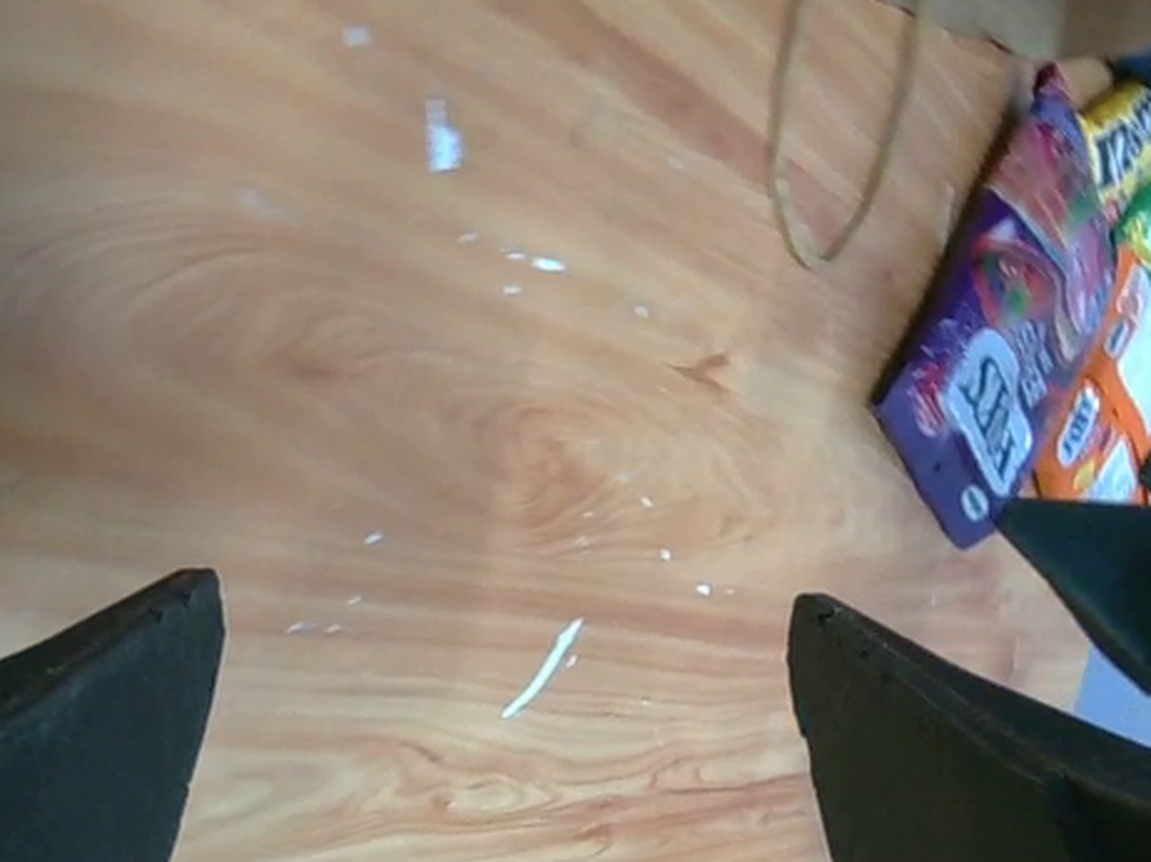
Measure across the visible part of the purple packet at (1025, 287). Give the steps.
Actual span ≈ 15.5 cm
Opposite edges: (923, 497), (1090, 155)
Span in pixels = √((1090 − 923)² + (497 − 155)²) = 381 px
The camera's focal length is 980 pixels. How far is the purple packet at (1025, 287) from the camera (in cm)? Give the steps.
Depth = focal length × actual span ÷ span in pixels = 980 × 15.5 ÷ 381 = 39.9 cm
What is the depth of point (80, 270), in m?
0.163
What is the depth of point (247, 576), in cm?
19.7
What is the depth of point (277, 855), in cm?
21.5
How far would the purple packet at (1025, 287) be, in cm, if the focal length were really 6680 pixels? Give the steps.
Depth = focal length × actual span ÷ span in pixels = 6680 × 15.5 ÷ 381 = 271.8 cm
